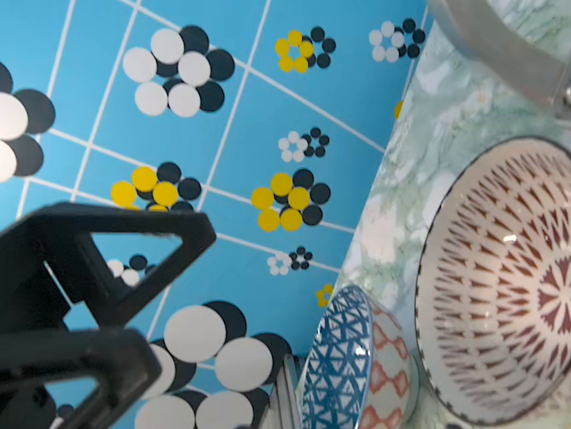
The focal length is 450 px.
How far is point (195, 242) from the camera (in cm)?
21.9
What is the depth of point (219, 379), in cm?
63.2
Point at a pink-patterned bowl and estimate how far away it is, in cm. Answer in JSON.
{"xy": [529, 266], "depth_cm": 22.7}
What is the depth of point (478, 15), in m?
0.130
